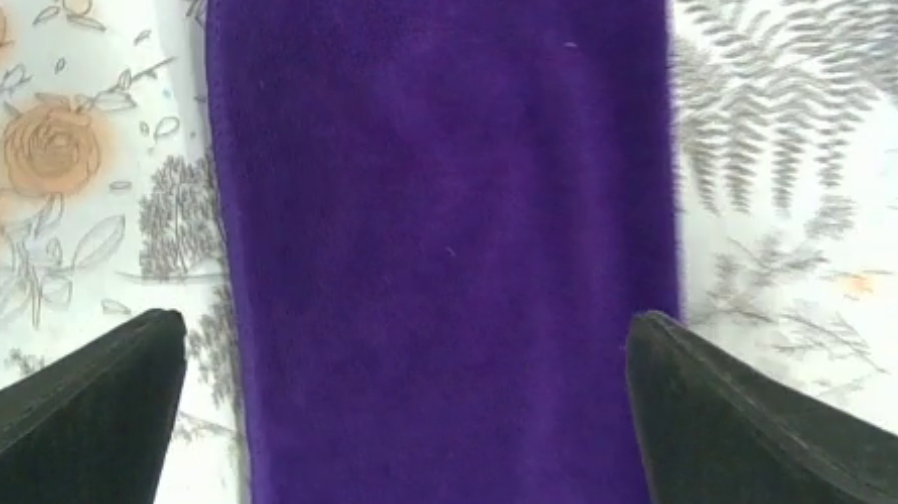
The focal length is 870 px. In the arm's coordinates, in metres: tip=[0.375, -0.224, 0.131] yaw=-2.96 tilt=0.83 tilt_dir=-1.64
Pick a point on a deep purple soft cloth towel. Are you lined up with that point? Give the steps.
Deep purple soft cloth towel: at (442, 113)
Where the gripper would land if lowered vertically: (307, 251)
Error right in the picture ≈ 0.043 m
Error up in the picture ≈ 0.043 m
Picture right, in the arm's axes = (cos(yaw), sin(yaw)) = (cos(-2.96), sin(-2.96)) = (-0.984, -0.181)
Picture up, in the arm's axes = (-sin(yaw), cos(yaw)) = (0.181, -0.984)
Move = error right * picture right + error up * picture up = 0.043 * (-0.984, -0.181) + 0.043 * (0.181, -0.984) = (-0.035, -0.050) m
Goal = tip + move = (0.375, -0.224) + (-0.035, -0.050) = (0.340, -0.274) m
Distance to move = sqrt((-0.035)^2 + (-0.050)^2) = 0.061 m
Lined up (within 0.02 m)? 0.061 >= 0.02, so no
